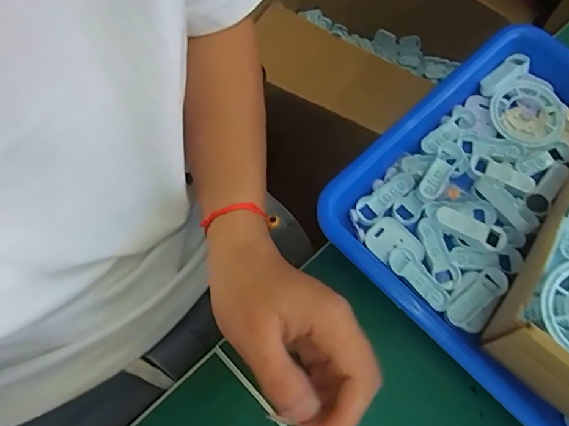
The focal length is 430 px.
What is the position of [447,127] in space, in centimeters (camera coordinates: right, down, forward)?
(12.6, -6.6, 32.4)

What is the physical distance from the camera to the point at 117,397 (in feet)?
1.056

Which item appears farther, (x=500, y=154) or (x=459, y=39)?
(x=459, y=39)

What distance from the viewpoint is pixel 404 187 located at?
30.7cm

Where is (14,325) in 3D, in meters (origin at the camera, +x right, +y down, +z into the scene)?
(-0.148, 0.062, 0.247)

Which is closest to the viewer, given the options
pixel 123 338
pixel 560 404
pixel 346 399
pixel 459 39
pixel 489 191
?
pixel 346 399

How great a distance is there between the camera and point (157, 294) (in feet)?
1.098

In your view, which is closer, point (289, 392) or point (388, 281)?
point (289, 392)

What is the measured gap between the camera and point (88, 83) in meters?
0.213

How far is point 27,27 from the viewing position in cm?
18.8

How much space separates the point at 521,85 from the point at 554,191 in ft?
0.309

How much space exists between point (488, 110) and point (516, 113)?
0.023 m

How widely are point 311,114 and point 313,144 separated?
4.0 centimetres

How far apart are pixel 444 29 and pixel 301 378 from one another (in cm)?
72.4

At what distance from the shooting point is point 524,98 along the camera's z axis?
0.333 meters

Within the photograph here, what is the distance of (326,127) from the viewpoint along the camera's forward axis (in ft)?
1.689

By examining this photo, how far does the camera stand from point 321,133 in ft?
1.684

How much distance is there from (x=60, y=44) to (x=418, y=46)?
0.740 m

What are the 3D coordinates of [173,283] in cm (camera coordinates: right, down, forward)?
(-8.5, 5.5, 33.8)

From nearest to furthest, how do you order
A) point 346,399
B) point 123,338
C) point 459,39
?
1. point 346,399
2. point 123,338
3. point 459,39

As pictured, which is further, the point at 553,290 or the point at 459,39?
the point at 459,39

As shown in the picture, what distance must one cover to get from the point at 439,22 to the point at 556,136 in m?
0.507

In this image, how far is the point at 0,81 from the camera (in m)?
0.194
